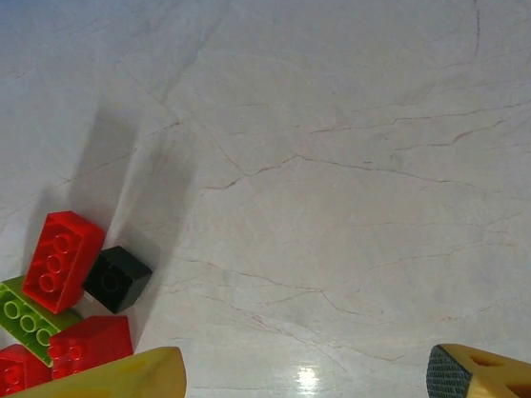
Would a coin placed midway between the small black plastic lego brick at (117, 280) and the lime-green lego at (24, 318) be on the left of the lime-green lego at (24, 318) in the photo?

no

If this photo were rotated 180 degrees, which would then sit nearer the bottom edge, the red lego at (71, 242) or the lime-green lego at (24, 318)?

the red lego

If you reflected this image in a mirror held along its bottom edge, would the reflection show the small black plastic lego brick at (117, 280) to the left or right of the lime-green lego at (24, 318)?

right

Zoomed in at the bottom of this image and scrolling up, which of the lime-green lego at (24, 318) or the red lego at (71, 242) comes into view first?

the lime-green lego

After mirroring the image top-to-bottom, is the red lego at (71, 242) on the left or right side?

left

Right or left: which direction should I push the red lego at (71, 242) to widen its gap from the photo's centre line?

left

